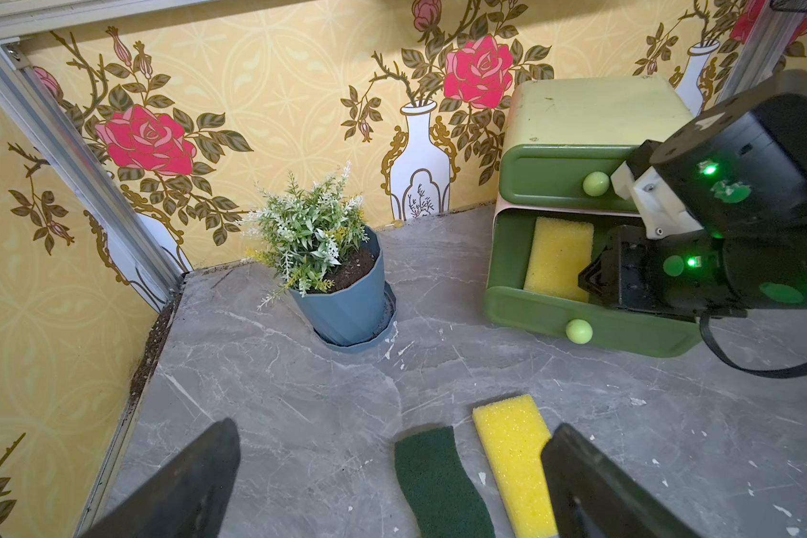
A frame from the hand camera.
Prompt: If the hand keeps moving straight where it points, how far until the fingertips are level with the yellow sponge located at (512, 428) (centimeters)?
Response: Close to 16.9 cm.

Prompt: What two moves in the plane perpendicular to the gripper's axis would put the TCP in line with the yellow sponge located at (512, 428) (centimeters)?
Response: In the gripper's frame, pointing the fingers straight at the yellow sponge located at (512, 428) calls for a shift of 13.6 cm right and 22.0 cm down.

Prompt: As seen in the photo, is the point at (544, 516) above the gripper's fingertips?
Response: No.

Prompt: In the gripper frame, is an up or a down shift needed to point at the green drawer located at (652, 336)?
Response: For pointing at the green drawer located at (652, 336), the required vertical shift in the end effector's frame is down.

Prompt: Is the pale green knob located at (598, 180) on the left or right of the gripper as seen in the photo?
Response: The answer is right.

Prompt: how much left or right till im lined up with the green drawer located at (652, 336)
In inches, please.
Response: 8.5 in right or so.

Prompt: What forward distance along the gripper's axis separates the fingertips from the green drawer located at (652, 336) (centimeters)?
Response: Estimated 14.2 cm.

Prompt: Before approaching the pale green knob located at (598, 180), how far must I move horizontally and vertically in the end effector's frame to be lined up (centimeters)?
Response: To center the pale green knob located at (598, 180) on the tool axis, the gripper moves 17.9 cm right and 2.1 cm up.

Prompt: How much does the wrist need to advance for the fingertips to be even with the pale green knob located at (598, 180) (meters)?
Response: Still 0.206 m.

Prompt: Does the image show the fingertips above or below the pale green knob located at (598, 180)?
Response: The fingertips appear below the pale green knob located at (598, 180) in the image.

